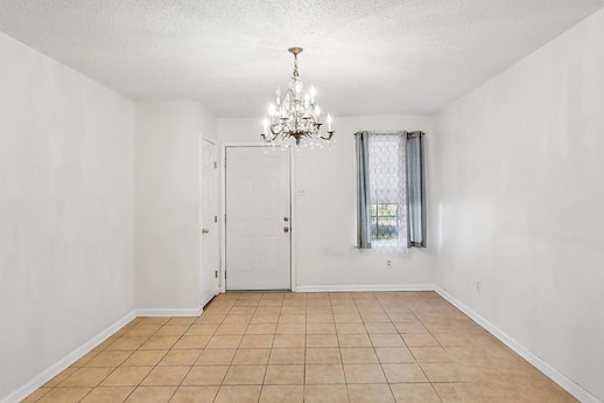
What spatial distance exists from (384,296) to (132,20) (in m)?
4.27

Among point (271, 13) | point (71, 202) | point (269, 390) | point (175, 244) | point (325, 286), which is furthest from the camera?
point (325, 286)

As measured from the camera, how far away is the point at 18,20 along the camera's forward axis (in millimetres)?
2402

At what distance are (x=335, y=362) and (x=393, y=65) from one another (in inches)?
100

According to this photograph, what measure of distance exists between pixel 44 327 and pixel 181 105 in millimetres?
2626

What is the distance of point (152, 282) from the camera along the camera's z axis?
4.49 meters

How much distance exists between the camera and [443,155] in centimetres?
502

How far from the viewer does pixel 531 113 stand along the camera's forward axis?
3.05 m

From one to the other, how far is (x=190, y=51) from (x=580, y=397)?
365 centimetres

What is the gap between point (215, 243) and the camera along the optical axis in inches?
208

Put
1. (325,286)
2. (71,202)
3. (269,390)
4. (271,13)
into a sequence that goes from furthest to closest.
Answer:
(325,286) → (71,202) → (269,390) → (271,13)

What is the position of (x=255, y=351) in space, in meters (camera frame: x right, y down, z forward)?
(-0.41, 1.34, 3.44)

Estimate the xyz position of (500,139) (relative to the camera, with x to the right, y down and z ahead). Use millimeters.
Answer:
(1850, -575, 3529)

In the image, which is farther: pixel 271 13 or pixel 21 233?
pixel 21 233

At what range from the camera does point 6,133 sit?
8.51 ft

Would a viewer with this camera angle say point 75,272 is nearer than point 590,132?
No

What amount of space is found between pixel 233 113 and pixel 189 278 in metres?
2.22

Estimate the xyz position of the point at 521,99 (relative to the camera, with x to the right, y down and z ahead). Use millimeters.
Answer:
(1841, -849, 3175)

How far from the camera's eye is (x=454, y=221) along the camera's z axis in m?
4.68

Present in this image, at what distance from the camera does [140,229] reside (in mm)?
4496

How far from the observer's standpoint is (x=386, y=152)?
5.39m

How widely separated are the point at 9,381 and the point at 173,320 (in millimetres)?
1807

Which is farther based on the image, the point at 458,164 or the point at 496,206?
the point at 458,164
